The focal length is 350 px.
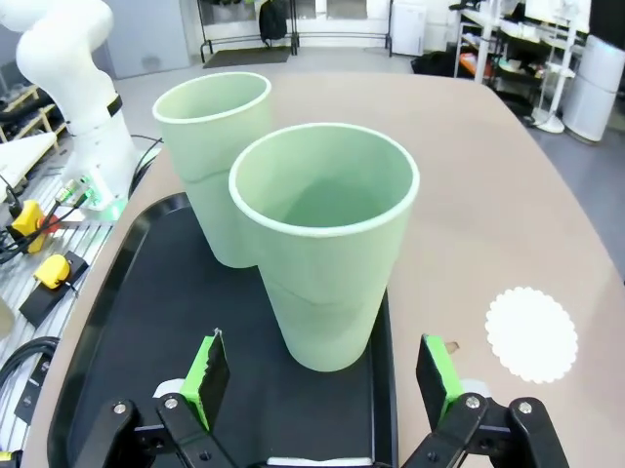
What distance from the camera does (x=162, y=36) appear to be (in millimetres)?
3003

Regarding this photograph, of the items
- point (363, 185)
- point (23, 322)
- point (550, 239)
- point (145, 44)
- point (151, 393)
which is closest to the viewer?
point (363, 185)

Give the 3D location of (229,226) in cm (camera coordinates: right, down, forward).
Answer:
(-6.8, -1.6, 27.8)

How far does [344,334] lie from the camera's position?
20.3cm

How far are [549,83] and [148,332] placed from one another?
3031mm

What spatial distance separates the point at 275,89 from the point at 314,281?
554 millimetres

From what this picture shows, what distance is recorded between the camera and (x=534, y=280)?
0.988 ft

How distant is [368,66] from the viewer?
3032 millimetres

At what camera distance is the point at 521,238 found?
13.35 inches

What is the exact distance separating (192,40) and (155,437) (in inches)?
159.45

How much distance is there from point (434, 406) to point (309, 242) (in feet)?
0.244

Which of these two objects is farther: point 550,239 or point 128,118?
point 128,118

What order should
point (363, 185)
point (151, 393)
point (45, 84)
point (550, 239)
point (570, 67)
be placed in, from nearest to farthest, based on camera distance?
1. point (363, 185)
2. point (151, 393)
3. point (550, 239)
4. point (45, 84)
5. point (570, 67)

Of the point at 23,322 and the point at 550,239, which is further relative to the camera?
the point at 23,322

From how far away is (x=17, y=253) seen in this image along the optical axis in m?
0.511

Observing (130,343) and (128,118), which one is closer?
(130,343)

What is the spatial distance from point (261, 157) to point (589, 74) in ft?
9.442

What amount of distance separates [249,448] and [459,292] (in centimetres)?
21.7

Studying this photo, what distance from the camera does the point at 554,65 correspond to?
193.7 cm

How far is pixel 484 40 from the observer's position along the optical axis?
213.6 cm

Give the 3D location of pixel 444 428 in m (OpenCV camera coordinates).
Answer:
(0.034, 0.048, 0.080)

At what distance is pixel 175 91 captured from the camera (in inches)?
9.47

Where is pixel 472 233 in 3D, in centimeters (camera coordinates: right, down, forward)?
(16.5, -1.3, 34.6)
